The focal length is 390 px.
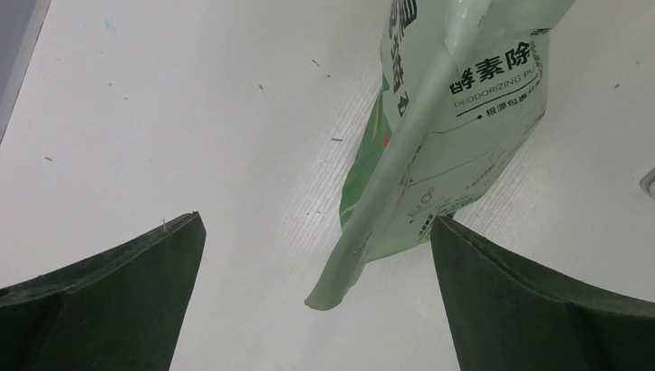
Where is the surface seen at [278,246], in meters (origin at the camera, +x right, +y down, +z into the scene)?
(-0.051, 0.063, 0.414)

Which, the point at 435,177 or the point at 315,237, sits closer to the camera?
the point at 435,177

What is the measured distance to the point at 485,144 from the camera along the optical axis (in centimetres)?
23.1

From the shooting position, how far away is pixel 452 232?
0.408ft

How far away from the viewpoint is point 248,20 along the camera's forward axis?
0.388 meters

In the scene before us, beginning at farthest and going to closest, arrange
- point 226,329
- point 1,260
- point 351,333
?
1. point 1,260
2. point 226,329
3. point 351,333

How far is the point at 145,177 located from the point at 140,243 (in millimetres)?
355

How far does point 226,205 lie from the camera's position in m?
0.419

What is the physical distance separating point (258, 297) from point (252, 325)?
3.3cm

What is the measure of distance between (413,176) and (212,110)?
0.250 m

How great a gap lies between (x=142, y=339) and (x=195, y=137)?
1.107 ft

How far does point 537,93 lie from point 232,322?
37.2 centimetres

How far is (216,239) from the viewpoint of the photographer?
427 millimetres

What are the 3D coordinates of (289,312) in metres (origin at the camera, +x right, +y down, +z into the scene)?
(-0.041, 0.135, 0.422)

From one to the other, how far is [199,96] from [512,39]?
31.7cm

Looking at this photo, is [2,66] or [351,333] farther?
[2,66]

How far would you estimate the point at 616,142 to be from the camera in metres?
0.340

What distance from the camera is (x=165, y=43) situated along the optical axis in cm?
40.8

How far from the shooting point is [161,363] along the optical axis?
116mm

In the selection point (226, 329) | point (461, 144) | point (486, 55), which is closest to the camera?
point (486, 55)

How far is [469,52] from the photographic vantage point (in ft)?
0.507

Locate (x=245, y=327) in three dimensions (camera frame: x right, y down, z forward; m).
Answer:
(-0.091, 0.155, 0.434)
